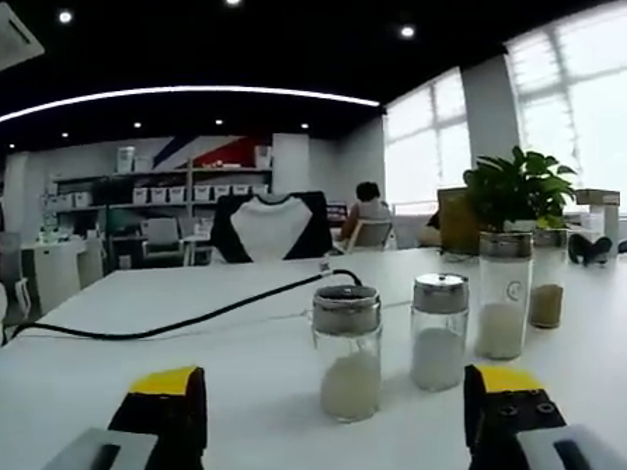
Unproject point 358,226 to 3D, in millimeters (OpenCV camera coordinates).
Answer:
(362, -69, 2368)

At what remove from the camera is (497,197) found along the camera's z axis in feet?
2.570

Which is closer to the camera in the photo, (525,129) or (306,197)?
(306,197)

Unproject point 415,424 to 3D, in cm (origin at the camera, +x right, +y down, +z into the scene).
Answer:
(6.5, 12.5, 15.7)

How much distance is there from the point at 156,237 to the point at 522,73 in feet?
15.809

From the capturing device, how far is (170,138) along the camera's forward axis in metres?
4.717

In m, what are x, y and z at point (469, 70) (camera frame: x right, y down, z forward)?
(1.644, -1.803, 2.515)

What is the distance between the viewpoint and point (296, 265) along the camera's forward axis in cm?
89.2

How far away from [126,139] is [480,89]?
17.899 feet

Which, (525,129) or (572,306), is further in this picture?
(525,129)

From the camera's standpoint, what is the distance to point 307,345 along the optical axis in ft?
1.002

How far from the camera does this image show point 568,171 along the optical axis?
608mm

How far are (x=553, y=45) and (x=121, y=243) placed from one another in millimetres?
6179

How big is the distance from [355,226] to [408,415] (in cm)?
229.4

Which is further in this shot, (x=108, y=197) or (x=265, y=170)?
(x=265, y=170)

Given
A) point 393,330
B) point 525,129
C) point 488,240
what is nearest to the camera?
point 488,240

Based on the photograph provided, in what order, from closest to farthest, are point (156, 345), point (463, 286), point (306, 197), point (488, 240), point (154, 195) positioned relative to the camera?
1. point (463, 286)
2. point (488, 240)
3. point (156, 345)
4. point (306, 197)
5. point (154, 195)

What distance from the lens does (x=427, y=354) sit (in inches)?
7.70

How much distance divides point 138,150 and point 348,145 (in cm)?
392.0

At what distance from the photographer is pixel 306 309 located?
1.453ft

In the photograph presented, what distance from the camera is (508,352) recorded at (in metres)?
0.214

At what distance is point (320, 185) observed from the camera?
212.71 inches

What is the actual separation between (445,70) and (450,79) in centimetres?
12.8
